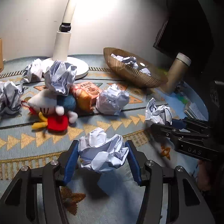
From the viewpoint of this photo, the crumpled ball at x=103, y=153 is 0.088 metres away.
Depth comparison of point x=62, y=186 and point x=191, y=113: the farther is point x=191, y=113.
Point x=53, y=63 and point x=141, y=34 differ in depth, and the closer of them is point x=53, y=63.
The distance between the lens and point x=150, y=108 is 0.202 metres.
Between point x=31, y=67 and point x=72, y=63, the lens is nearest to point x=31, y=67.
